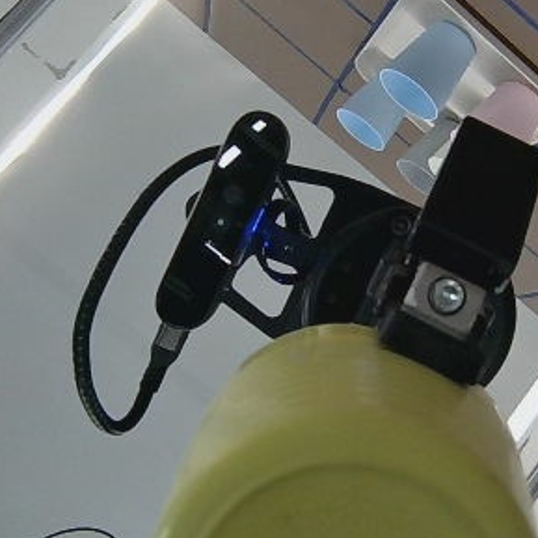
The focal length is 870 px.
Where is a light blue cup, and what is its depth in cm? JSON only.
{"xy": [419, 80], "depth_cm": 88.3}
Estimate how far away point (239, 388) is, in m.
0.174
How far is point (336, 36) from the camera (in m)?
1.134
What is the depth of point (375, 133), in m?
1.088
